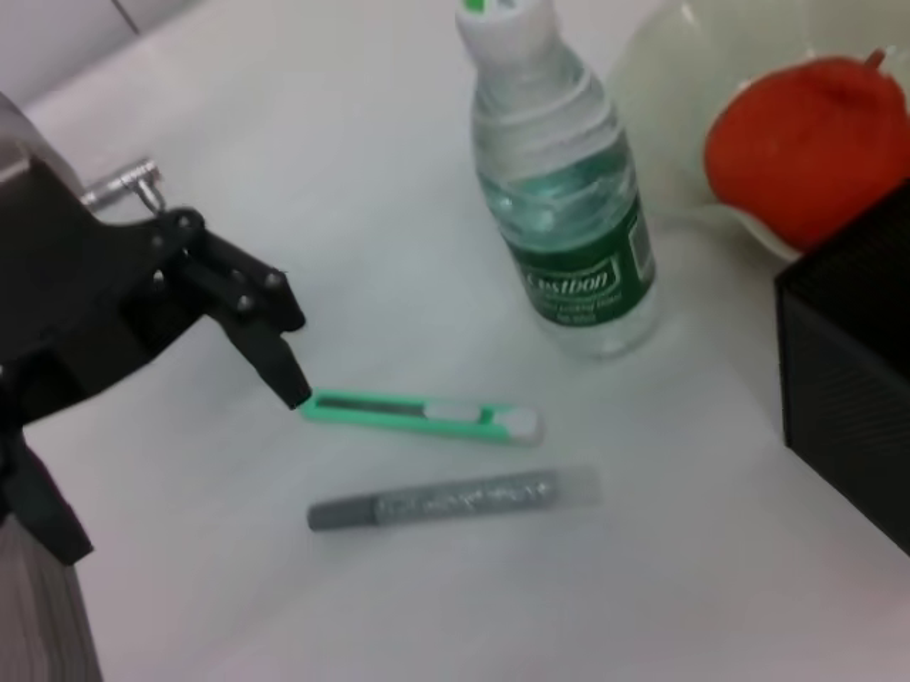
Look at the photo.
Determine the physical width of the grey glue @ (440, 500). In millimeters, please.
16 millimeters
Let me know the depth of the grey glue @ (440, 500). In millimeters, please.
368 millimeters
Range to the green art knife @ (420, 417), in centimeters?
40.1 centimeters
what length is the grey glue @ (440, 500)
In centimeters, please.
12.9 centimeters
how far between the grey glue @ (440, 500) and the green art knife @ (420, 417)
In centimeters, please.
4.7 centimeters
